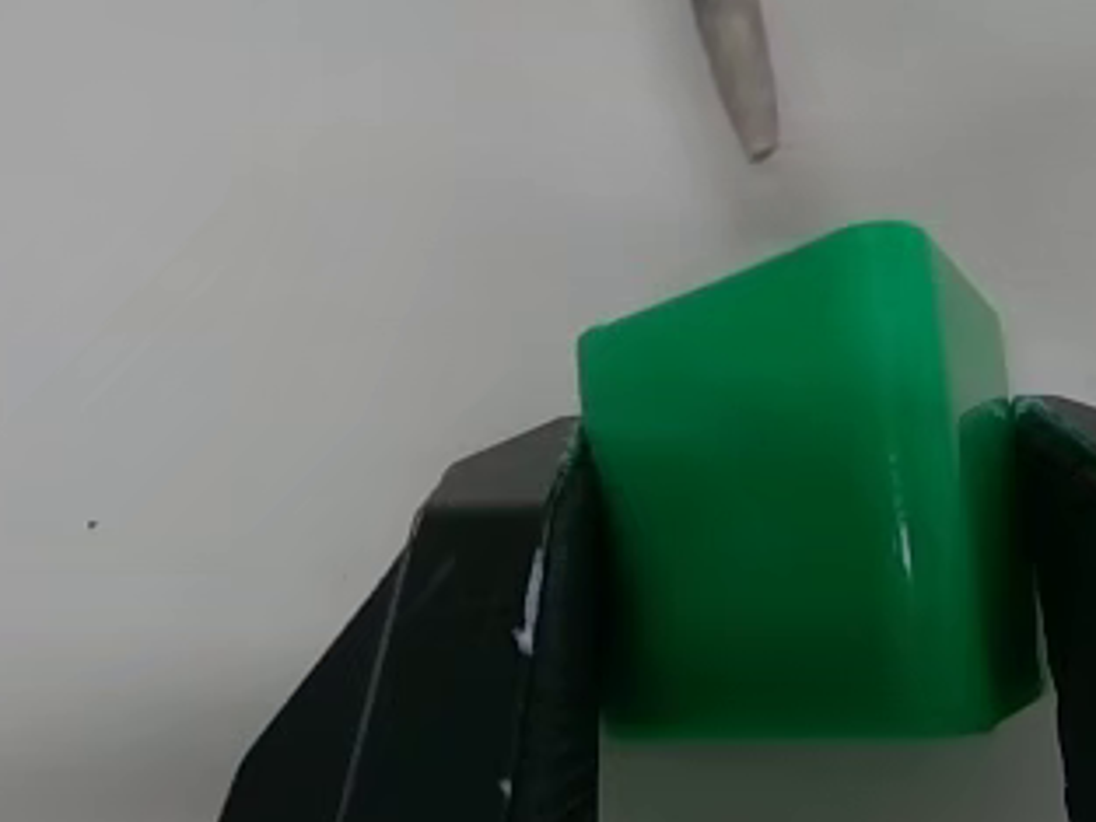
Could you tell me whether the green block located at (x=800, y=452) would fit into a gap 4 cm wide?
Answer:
yep
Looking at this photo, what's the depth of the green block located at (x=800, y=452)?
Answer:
3.2 in
